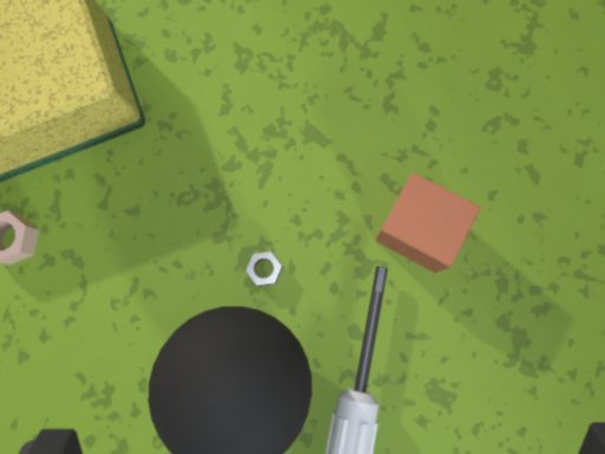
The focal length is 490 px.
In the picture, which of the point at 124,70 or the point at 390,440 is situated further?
the point at 124,70

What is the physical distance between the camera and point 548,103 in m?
0.215

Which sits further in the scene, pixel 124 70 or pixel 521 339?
pixel 124 70

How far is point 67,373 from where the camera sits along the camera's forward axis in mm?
207

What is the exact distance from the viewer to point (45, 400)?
0.675 feet

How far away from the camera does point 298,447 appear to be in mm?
197

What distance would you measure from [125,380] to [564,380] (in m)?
0.177

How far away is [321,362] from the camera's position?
202 mm

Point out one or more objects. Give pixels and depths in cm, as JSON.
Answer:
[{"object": "block", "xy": [428, 224], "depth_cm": 18.0}, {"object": "screwdriver", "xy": [357, 402], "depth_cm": 18.3}, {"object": "ball", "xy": [231, 384], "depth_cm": 14.8}, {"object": "sponge", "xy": [59, 83], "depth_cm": 19.1}, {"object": "nut", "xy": [254, 264], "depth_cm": 20.4}]

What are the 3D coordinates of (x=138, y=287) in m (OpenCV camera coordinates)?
(-0.070, 0.026, 0.212)

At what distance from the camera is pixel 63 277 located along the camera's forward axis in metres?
0.214

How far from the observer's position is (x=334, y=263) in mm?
208

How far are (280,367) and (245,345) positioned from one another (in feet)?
0.043

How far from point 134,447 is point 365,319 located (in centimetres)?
10.7

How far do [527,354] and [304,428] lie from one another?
0.094 m

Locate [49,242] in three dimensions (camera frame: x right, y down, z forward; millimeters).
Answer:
(-112, 7, 218)

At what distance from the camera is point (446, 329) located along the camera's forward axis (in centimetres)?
20.1

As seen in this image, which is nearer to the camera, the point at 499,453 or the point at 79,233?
the point at 499,453
